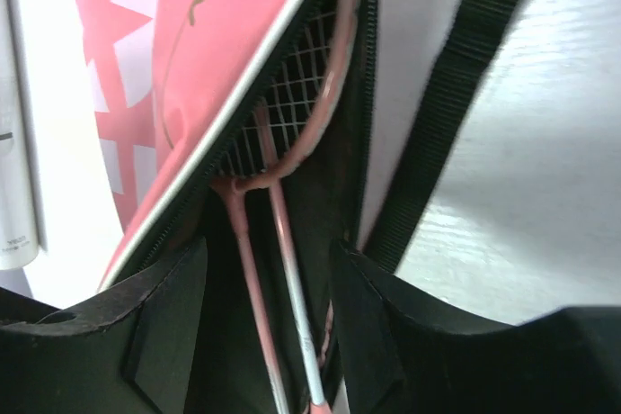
**Relative to my fingertips, how far to the side is the black strap at pixel (444, 117)? A rough figure will do. Answer in a sentence.**
My estimate is 7 centimetres right.

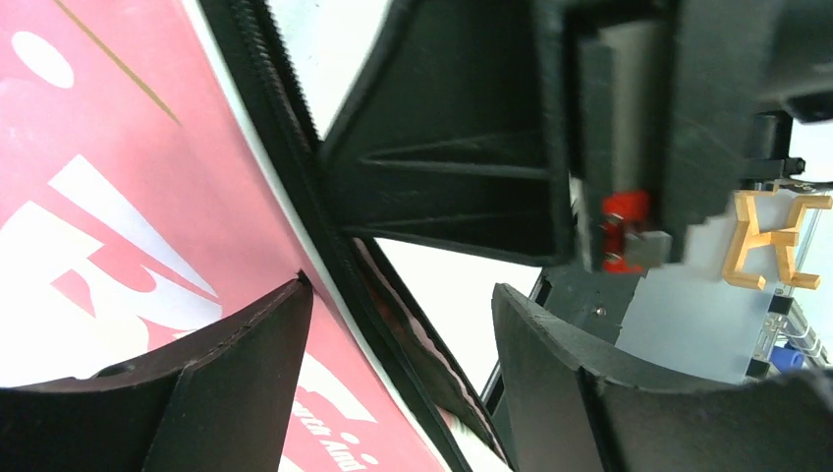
**Relative to my fingertips, how far to the side is the black zipper at pixel (241, 22)? A rough figure will do. Answer in a sentence.**
My estimate is 3 centimetres left.

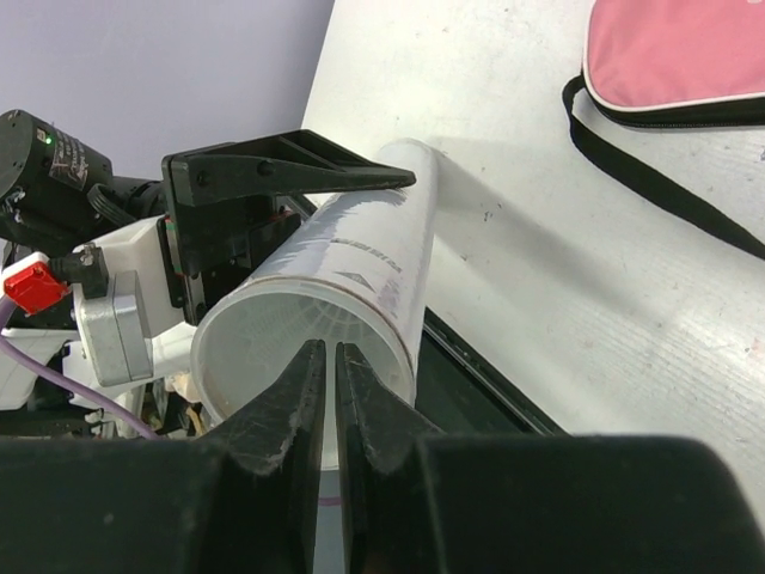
**Relative to my fingertips, how far to the side is the black strap at pixel (643, 179)? A rough figure will do. Answer in a sentence.**
My estimate is 21 centimetres right.

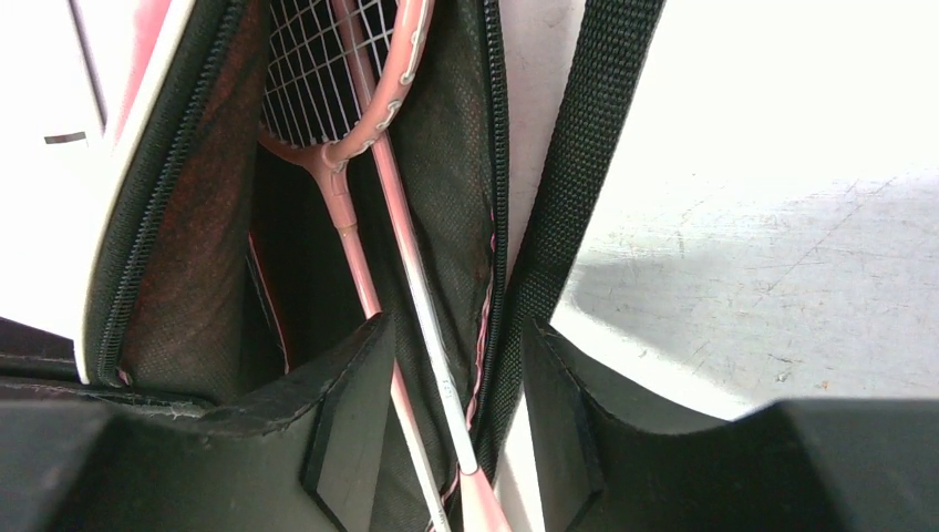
**Relative to my fingertips, how far to the side is the black strap at pixel (617, 27)? A rough figure will do. Answer in a sentence.**
My estimate is 4 centimetres right.

